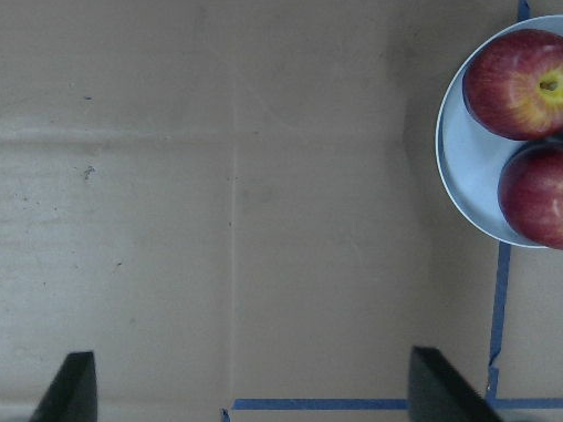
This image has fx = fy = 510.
Question: Assuming x increases rightward, does the apple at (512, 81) have a larger x-coordinate than the image's centre pixel?
Answer: yes

Question: If one arm comes in from the left edge of the photo and another from the right, which arm is nearer to the plate at (472, 154), left or right?
Answer: right

